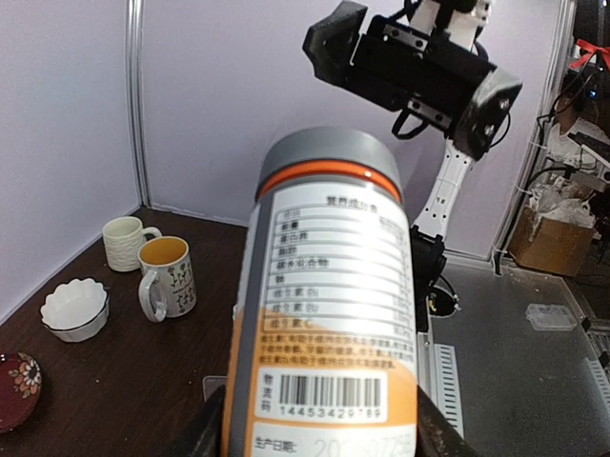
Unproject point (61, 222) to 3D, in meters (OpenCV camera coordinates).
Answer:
(-0.583, -0.038, 0.588)

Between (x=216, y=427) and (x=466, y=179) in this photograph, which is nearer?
(x=216, y=427)

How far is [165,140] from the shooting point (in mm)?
806

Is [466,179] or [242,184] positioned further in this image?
[242,184]

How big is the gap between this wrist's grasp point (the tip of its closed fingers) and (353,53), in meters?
0.23

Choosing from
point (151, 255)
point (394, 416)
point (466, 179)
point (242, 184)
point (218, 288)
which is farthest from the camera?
point (242, 184)

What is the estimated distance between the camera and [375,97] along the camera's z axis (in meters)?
0.22

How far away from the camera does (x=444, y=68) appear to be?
0.19 m

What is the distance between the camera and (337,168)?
0.293ft

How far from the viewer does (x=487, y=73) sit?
174 mm

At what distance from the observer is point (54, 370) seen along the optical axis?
0.37m

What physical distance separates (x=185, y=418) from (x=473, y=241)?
0.75 meters

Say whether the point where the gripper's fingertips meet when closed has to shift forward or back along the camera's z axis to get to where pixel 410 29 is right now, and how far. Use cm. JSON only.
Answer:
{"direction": "forward", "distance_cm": 10.7}

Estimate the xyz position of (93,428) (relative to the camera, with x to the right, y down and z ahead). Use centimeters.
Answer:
(-30.0, 26.0, 31.5)

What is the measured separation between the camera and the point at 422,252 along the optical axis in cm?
52.4

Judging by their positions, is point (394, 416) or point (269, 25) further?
point (269, 25)

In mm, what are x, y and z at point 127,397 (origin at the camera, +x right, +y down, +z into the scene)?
(-268, 229, 372)

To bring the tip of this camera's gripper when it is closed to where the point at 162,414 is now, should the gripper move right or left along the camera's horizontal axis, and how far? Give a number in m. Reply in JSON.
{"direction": "left", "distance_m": 0.208}

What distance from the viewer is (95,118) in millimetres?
635

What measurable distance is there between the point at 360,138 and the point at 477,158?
0.14m

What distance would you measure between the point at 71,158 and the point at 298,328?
792 mm

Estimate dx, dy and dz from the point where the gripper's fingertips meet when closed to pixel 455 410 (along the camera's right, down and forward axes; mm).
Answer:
(212, 206, 311)

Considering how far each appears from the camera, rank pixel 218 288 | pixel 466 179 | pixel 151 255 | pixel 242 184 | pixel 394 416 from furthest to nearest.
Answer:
pixel 242 184, pixel 466 179, pixel 218 288, pixel 151 255, pixel 394 416

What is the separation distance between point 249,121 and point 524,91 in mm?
651

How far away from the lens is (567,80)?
0.49m

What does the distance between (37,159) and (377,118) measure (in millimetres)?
753

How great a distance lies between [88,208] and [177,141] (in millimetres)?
301
